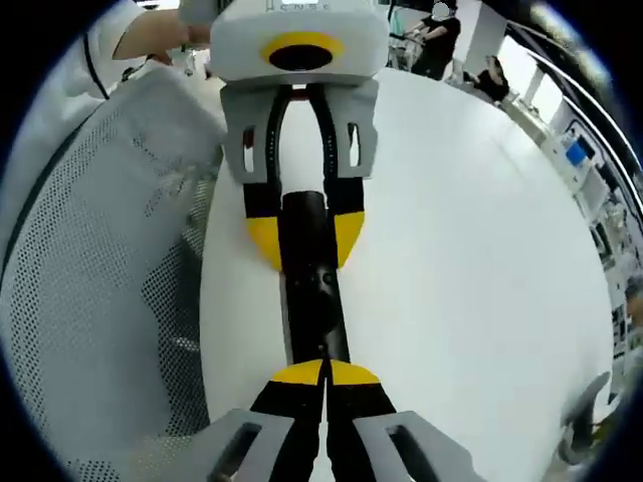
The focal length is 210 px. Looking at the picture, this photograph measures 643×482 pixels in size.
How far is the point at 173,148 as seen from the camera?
0.193 meters

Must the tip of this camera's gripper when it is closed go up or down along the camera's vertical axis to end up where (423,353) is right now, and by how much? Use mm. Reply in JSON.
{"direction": "down", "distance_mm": 20}

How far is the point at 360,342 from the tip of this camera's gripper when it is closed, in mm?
23

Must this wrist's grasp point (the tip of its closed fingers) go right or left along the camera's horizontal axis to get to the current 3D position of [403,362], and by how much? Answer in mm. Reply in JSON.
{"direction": "right", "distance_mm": 49}

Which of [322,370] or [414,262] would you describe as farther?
[414,262]

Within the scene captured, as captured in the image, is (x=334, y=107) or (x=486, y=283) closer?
(x=334, y=107)

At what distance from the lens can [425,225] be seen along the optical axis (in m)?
0.192

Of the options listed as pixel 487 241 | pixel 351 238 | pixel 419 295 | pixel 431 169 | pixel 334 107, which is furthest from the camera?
pixel 431 169

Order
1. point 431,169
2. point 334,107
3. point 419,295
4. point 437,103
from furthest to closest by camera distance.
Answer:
point 437,103, point 431,169, point 419,295, point 334,107

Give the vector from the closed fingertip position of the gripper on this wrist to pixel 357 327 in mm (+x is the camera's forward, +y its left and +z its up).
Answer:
(21, -14, 4)

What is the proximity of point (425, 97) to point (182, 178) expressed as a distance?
0.562 meters

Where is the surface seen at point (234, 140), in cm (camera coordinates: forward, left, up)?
(10.1, 5.0, 6.7)

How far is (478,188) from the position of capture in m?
0.230

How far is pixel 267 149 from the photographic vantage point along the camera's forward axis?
0.356 feet

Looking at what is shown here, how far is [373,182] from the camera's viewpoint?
0.213m

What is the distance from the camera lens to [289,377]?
8.3 centimetres

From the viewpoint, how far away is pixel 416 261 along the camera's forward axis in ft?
0.572

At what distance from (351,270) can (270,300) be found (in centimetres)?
6.7

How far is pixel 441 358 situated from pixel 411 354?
2.9cm

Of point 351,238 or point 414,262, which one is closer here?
point 351,238

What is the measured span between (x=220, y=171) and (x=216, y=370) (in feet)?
0.681

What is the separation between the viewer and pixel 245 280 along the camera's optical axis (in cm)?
16.0

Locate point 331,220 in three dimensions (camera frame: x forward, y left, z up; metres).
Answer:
(0.138, -0.006, 0.024)

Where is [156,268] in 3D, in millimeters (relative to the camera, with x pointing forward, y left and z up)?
(182, 183, -12)

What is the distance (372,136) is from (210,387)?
201mm

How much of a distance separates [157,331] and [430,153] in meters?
0.404

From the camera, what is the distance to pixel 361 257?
0.174 metres
